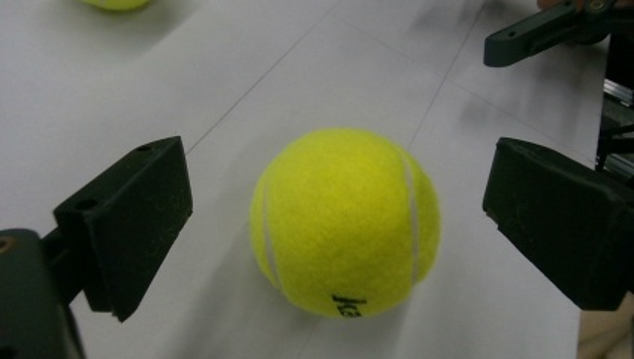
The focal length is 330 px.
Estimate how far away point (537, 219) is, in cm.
7.8
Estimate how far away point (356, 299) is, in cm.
9.4
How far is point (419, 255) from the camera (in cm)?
9.7
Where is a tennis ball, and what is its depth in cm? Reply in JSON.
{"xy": [346, 216], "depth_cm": 8.8}
